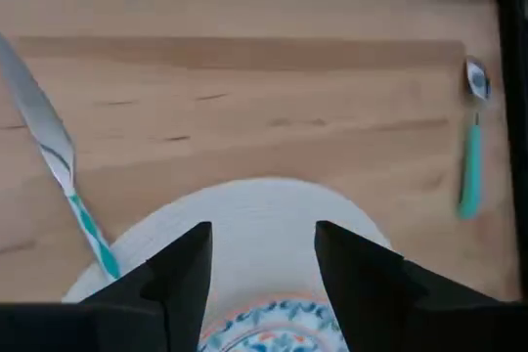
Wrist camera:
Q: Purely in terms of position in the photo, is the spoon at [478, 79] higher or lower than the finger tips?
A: The spoon at [478, 79] is higher in the photo.
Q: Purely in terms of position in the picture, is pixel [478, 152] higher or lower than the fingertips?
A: Pixel [478, 152] is higher in the picture.
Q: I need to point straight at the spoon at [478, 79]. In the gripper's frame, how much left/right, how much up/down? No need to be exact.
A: Aligning the claw with the spoon at [478, 79] in the gripper's frame takes 0.29 meters right and 0.04 meters up.
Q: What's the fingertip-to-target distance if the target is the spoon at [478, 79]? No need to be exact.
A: The fingertips are 0.43 meters from the spoon at [478, 79].
